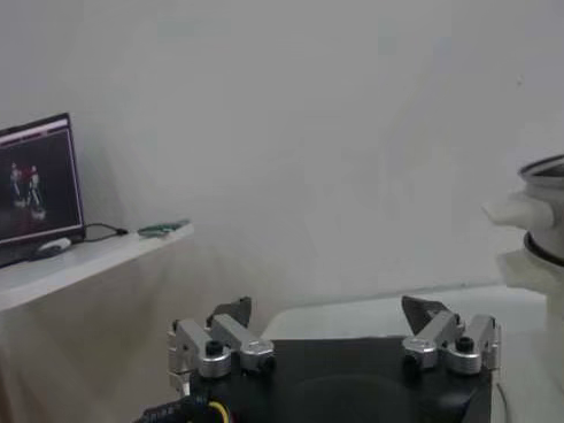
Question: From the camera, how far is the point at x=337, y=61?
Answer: About 647 millimeters.

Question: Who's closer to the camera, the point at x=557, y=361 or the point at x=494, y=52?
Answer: The point at x=557, y=361.

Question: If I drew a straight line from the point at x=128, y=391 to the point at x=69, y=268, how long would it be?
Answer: About 598 millimeters.

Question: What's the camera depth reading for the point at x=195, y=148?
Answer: About 754 millimeters.

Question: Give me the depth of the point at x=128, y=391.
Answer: About 911 millimeters.

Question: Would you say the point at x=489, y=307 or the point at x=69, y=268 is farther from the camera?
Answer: The point at x=489, y=307.

